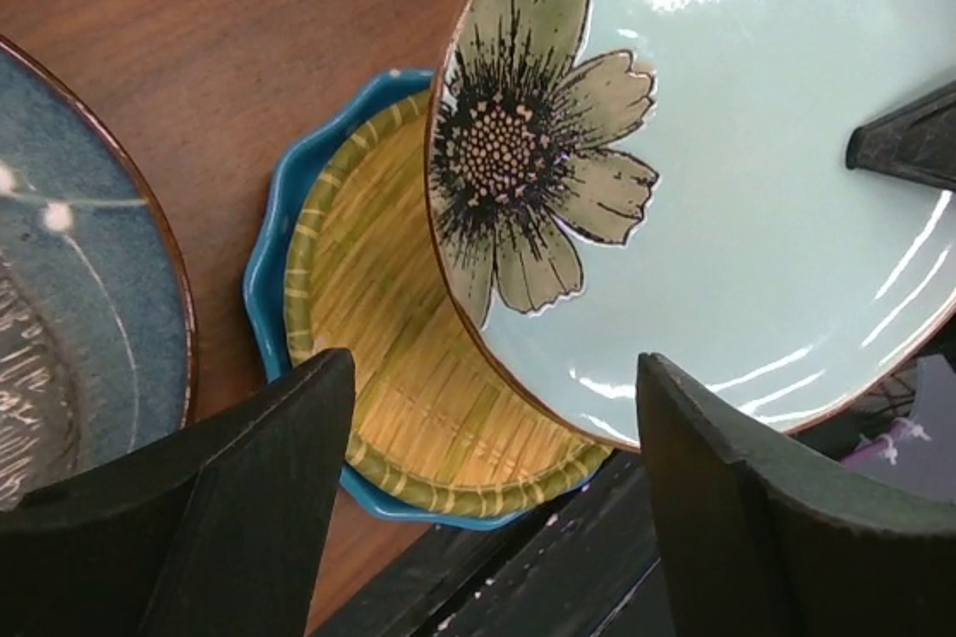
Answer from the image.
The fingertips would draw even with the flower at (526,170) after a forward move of 7 cm.
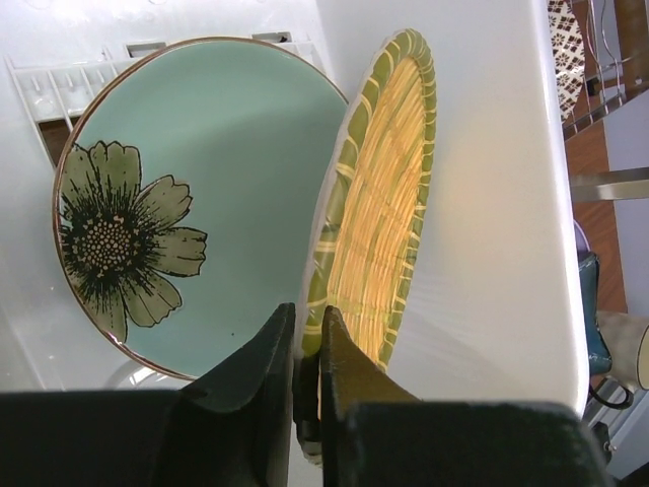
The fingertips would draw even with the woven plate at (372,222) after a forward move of 5 cm.
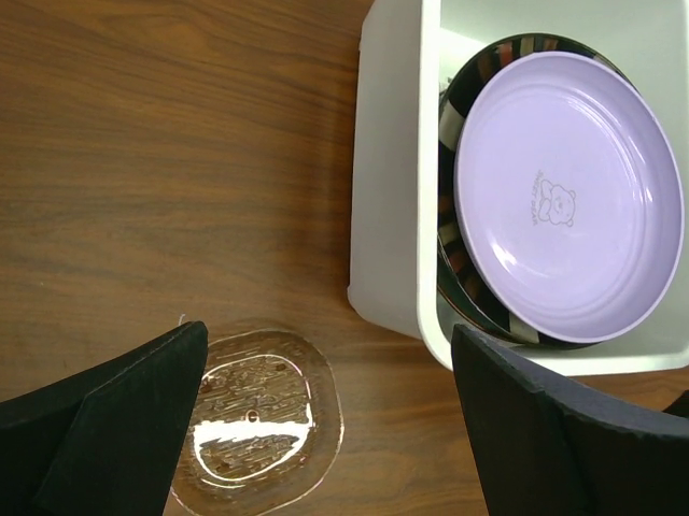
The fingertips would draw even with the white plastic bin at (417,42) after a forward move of 19 cm.
